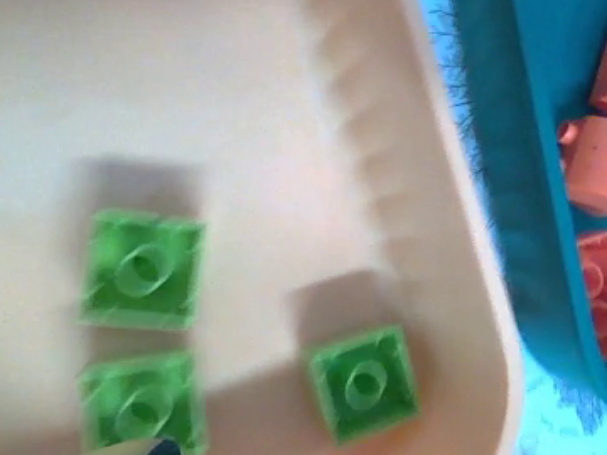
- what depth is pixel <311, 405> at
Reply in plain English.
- Close to 235 mm.
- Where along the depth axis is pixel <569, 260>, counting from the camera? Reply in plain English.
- It's roughly 192 mm from the lens.
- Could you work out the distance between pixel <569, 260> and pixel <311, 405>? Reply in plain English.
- Looks like 104 mm.
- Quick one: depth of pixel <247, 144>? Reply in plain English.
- Around 235 mm.
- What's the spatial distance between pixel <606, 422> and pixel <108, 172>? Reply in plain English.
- Somewhere around 221 mm.
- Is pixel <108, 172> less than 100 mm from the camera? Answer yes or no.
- no
